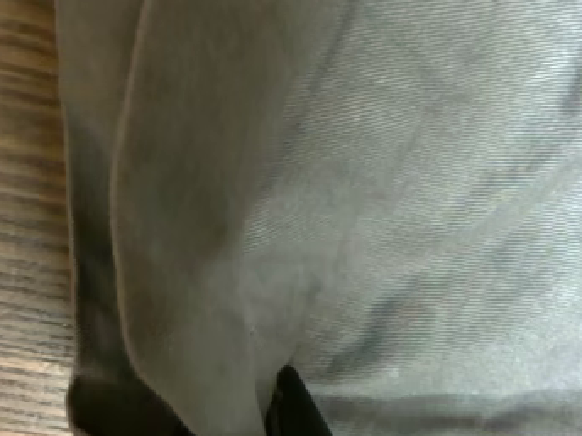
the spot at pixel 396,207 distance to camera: 8.7 cm
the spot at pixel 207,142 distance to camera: 7.9 cm
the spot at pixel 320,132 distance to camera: 8.1 cm
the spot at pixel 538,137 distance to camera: 8.7 cm
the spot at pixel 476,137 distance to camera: 8.5 cm
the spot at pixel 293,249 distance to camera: 8.8 cm
